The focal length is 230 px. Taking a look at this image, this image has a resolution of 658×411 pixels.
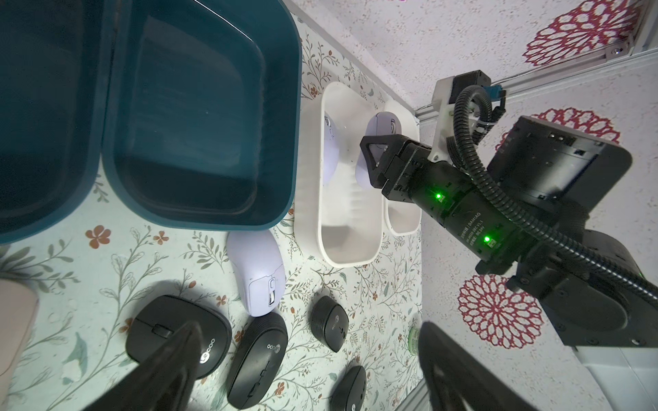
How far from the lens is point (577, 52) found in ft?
1.627

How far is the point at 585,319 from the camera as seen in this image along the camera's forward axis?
0.160m

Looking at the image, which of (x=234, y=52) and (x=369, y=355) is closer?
(x=234, y=52)

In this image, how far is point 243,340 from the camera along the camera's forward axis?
270 mm

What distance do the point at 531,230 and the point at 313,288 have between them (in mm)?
277

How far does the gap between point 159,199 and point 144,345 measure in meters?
0.122

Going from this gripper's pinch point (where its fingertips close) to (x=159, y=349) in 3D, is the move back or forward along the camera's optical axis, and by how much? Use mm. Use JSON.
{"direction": "back", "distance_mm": 26}

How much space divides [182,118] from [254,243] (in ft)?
0.486

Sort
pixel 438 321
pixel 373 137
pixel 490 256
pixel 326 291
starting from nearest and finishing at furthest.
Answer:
pixel 490 256 → pixel 373 137 → pixel 326 291 → pixel 438 321

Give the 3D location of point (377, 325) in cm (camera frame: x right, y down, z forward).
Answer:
(14.0, 24.9, 49.8)

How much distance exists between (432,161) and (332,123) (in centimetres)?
17.4

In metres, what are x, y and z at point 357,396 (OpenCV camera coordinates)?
(0.078, 0.310, 0.394)

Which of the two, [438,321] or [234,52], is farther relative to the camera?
[438,321]

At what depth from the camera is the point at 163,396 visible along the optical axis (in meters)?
0.062

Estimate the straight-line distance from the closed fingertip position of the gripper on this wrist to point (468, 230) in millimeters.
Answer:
193

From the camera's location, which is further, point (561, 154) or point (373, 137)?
point (373, 137)

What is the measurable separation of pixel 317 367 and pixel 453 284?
1.692 feet

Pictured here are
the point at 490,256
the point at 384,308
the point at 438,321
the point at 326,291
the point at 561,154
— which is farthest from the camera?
the point at 438,321

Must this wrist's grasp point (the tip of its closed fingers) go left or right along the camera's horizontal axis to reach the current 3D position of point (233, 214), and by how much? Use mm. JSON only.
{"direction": "left", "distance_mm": 94}

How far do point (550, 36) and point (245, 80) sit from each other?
603 millimetres

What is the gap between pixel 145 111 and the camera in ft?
0.728

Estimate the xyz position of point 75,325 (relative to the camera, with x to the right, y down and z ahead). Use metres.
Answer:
(-0.188, 0.091, 0.181)

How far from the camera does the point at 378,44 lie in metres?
0.483

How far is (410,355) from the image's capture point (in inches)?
23.88

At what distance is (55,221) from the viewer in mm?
132

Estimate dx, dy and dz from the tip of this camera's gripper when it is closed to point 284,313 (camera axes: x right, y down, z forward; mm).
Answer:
(-40, 95, 230)

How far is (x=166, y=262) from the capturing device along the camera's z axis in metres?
0.228
